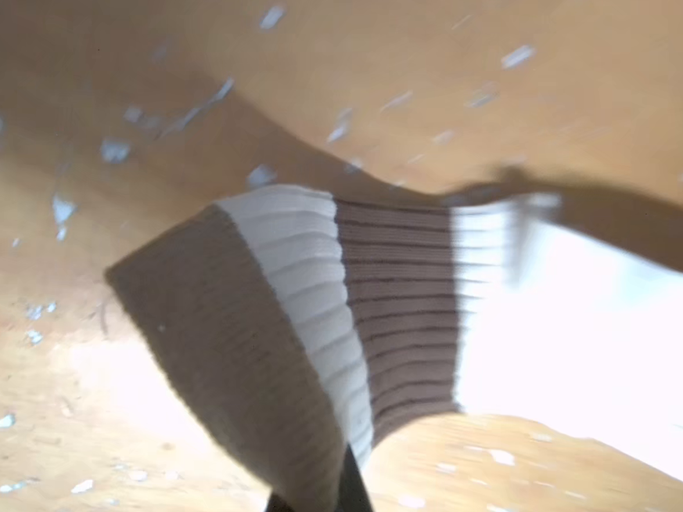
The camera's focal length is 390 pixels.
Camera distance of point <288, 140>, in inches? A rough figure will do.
approx. 6 in
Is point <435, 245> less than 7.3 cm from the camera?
no
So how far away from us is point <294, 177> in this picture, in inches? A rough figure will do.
approx. 6 in
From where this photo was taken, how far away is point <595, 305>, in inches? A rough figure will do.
approx. 8 in
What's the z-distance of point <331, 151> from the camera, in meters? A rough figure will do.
approx. 0.15 m
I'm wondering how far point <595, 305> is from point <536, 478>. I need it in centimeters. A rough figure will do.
approx. 9 cm
